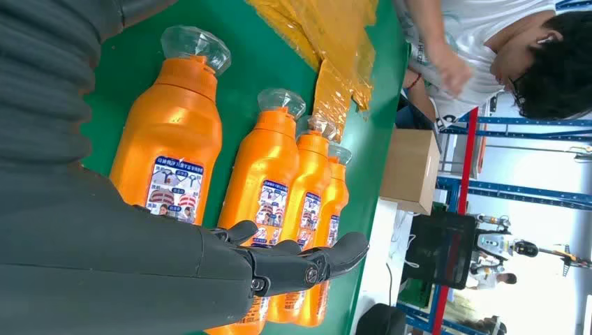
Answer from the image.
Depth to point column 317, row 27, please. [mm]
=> around 488 millimetres
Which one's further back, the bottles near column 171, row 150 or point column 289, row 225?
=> point column 289, row 225
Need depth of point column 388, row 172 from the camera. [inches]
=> around 35 inches
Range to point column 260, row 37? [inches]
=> around 15 inches
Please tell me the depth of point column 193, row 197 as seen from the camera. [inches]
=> around 10 inches
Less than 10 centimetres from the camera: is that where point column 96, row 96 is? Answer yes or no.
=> no
